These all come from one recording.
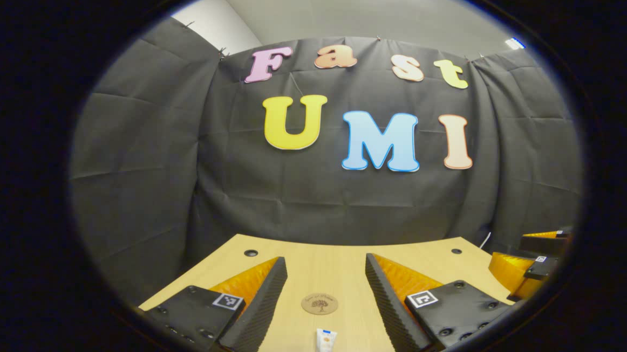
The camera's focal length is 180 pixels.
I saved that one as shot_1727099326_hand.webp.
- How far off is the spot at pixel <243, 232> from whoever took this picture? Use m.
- roughly 0.95 meters
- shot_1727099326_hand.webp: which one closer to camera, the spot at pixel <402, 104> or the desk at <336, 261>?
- the desk at <336, 261>
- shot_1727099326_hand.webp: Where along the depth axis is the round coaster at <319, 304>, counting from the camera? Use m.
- roughly 0.34 meters
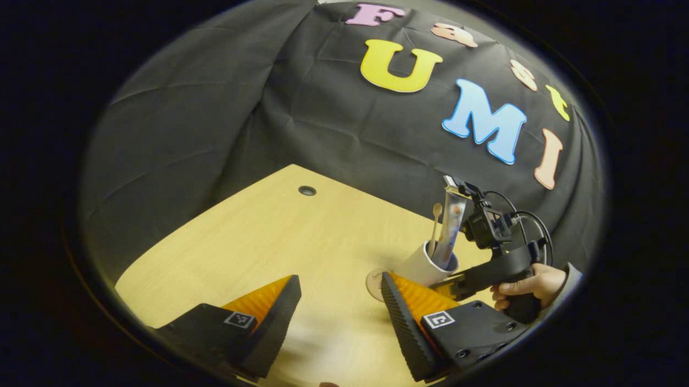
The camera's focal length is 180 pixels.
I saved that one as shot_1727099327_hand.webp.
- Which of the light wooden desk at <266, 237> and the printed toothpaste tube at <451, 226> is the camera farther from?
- the light wooden desk
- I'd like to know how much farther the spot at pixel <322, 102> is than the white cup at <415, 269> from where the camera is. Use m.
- roughly 0.46 meters
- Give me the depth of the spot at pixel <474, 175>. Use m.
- roughly 0.65 meters
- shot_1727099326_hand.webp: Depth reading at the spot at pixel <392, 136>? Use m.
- roughly 0.80 meters
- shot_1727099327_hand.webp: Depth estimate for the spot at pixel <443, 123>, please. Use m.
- roughly 0.64 meters
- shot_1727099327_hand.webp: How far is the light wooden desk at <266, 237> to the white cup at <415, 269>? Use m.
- roughly 0.31 meters
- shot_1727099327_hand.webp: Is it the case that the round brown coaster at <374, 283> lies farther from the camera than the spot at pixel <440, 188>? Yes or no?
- no
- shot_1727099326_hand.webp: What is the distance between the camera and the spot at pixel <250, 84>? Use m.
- roughly 0.92 meters
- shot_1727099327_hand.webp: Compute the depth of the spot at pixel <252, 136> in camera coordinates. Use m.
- roughly 0.87 meters
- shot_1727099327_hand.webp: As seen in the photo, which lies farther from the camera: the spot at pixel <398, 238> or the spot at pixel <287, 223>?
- the spot at pixel <398, 238>
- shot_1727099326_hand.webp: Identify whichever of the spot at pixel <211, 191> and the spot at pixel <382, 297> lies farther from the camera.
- the spot at pixel <211, 191>
